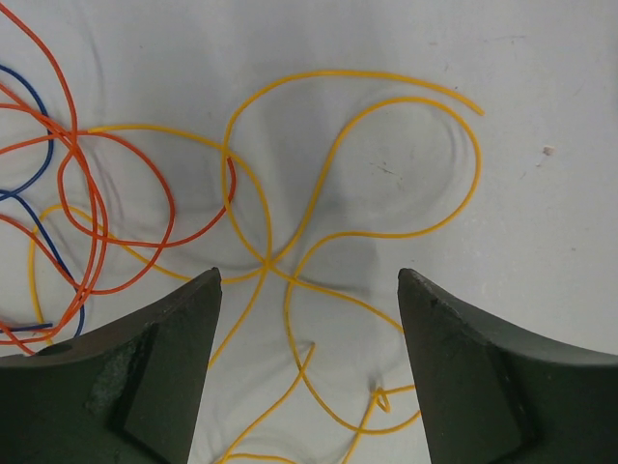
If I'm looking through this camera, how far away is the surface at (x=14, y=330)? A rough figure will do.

About 185 mm

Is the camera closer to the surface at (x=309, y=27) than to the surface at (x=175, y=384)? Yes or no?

No

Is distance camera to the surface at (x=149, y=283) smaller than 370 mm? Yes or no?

Yes

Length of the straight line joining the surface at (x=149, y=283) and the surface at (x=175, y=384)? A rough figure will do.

About 90 mm

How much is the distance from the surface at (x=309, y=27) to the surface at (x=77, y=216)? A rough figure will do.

About 134 mm

